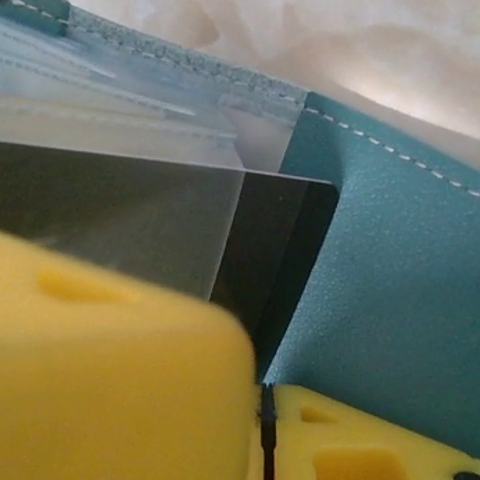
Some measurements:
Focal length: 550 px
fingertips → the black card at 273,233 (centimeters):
3.3
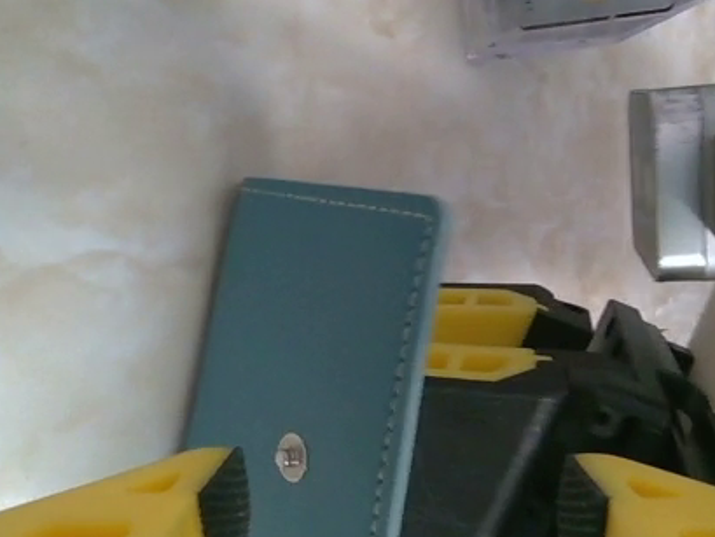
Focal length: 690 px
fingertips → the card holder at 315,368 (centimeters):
4.8
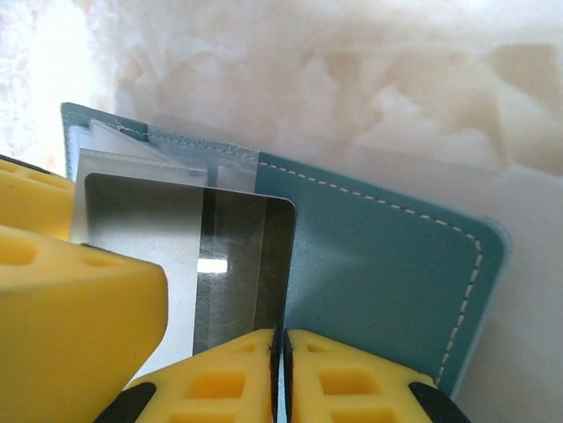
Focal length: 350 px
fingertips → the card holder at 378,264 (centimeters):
3.8
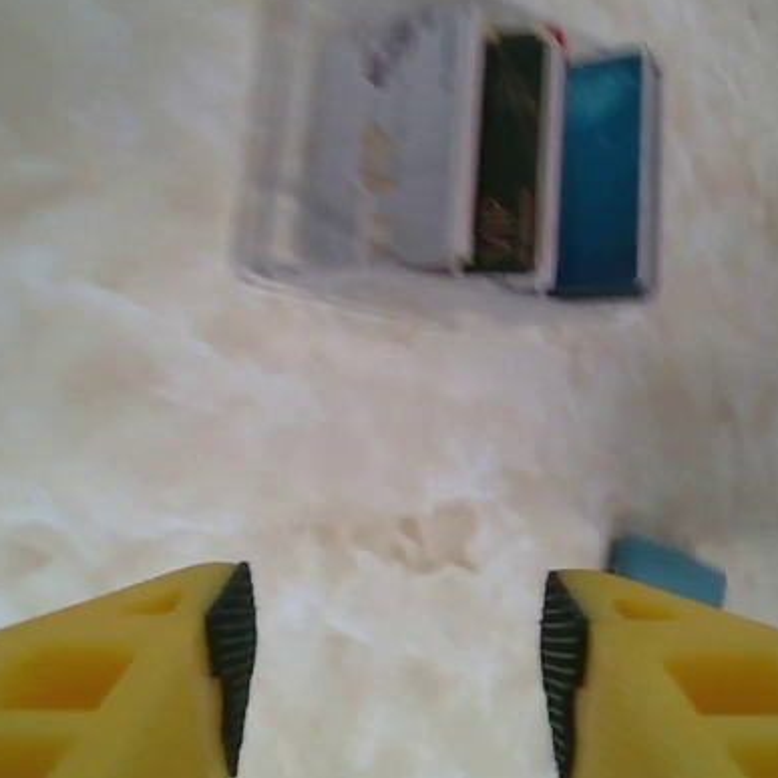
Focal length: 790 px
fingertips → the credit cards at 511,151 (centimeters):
19.3
